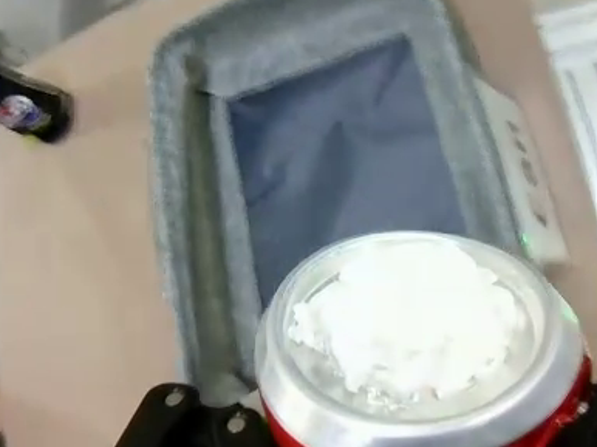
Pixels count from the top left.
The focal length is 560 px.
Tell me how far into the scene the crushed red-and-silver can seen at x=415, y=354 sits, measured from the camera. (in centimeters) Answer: around 9.5 centimeters
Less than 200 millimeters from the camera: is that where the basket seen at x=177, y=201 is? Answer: no
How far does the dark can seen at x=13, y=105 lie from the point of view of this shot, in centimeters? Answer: around 47.3 centimeters
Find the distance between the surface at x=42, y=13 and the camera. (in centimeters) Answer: around 173.6 centimeters
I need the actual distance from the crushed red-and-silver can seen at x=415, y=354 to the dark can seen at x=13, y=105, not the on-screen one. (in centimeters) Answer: around 49.4 centimeters
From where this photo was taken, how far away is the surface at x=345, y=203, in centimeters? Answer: around 40.2 centimeters
